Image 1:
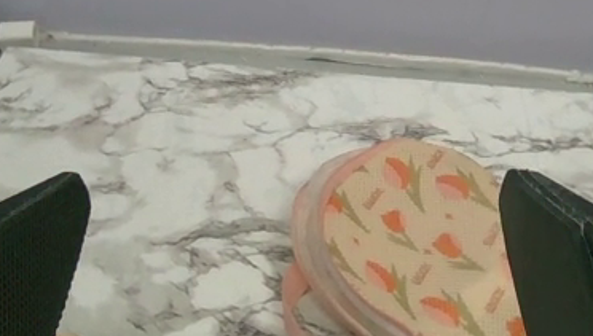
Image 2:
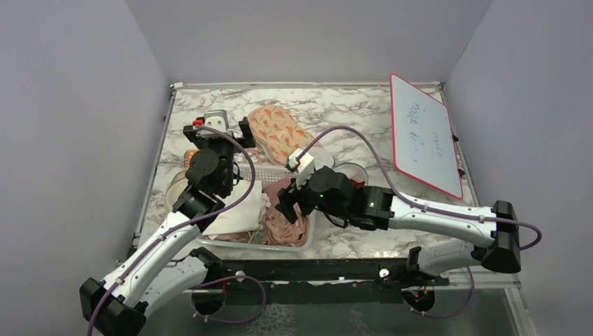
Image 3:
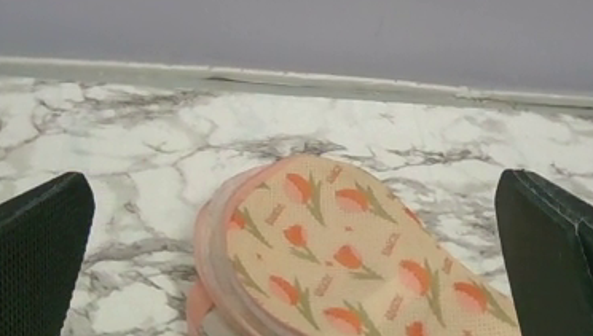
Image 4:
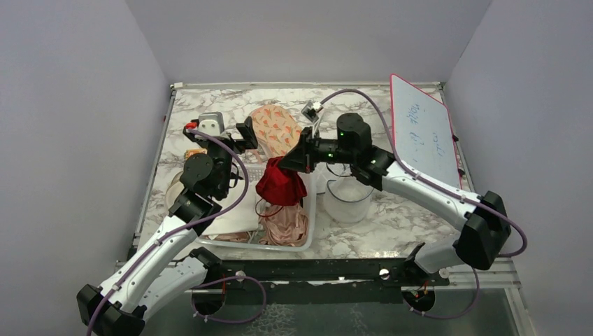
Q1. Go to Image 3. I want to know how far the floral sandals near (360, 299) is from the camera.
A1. 0.503 metres

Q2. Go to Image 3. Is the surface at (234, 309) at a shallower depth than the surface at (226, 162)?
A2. yes

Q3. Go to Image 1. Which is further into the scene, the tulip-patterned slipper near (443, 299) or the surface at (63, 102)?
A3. the surface at (63, 102)

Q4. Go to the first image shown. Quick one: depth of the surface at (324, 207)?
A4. 0.521 metres

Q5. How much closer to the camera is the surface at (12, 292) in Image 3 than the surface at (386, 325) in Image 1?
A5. 0.337 metres

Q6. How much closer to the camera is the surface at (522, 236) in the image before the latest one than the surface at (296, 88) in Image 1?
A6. 0.530 metres

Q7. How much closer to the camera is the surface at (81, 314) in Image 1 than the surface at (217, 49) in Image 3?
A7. 0.209 metres

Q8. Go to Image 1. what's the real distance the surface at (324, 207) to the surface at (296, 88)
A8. 0.176 metres

